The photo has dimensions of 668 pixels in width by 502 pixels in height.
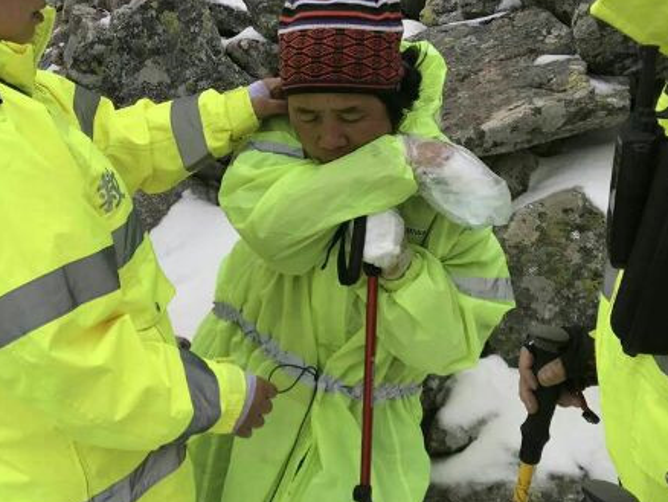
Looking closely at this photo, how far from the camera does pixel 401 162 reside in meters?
1.93

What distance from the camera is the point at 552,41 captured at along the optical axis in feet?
12.4

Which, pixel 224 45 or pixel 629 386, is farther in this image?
pixel 224 45

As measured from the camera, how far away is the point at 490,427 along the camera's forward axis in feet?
9.79

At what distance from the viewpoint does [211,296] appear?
3889mm

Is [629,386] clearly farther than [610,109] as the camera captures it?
No

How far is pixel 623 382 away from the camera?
1.40 m

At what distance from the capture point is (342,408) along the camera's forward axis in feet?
7.45

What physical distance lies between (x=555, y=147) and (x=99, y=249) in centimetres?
268

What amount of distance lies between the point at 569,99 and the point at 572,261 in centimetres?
72

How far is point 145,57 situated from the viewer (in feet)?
14.5

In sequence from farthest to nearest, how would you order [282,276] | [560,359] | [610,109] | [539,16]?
[539,16], [610,109], [282,276], [560,359]

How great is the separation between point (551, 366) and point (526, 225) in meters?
1.44

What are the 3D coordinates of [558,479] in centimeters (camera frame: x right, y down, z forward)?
(79, 80, 281)

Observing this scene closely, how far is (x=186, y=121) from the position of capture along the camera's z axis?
2.39m

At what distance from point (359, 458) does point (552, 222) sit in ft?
4.63

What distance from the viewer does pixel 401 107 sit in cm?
217

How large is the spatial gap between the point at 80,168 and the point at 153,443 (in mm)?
605

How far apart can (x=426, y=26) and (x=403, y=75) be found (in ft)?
8.05

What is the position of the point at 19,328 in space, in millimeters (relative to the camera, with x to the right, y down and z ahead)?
(-592, 146, 1435)

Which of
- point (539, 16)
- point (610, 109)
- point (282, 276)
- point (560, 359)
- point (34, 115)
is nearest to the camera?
point (34, 115)

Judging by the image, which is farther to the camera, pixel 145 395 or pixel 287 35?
pixel 287 35

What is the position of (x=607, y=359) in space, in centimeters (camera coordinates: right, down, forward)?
(51, 20, 148)
